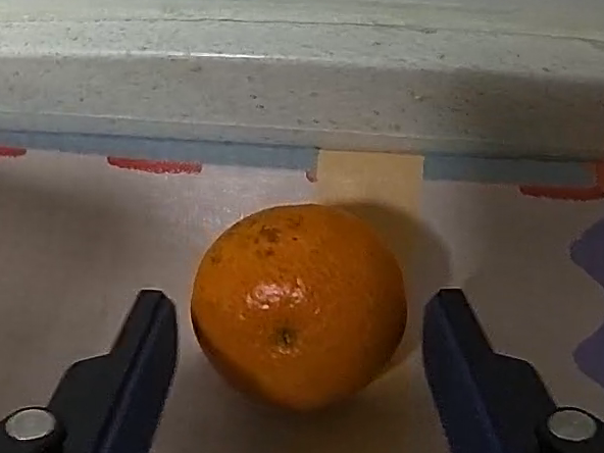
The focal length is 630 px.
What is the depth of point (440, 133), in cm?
14.7
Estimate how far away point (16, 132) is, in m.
0.171
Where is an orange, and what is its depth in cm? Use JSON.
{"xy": [299, 292], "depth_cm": 10.7}
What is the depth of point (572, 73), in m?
0.130
